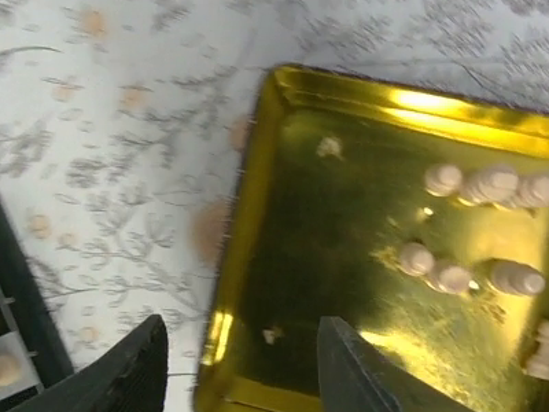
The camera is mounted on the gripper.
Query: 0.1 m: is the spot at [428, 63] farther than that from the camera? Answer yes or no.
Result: yes
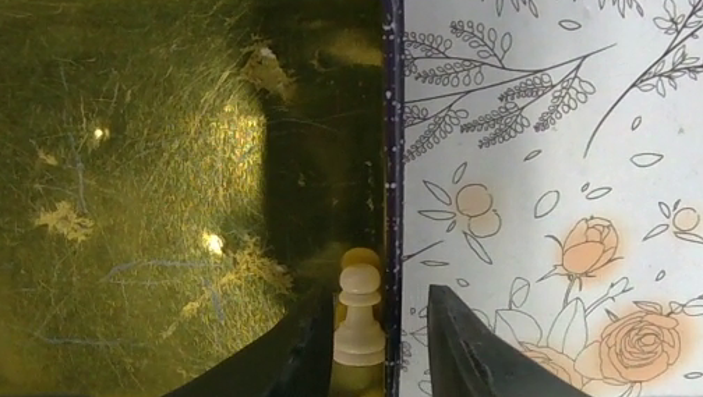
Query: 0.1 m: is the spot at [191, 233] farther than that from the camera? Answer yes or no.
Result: yes
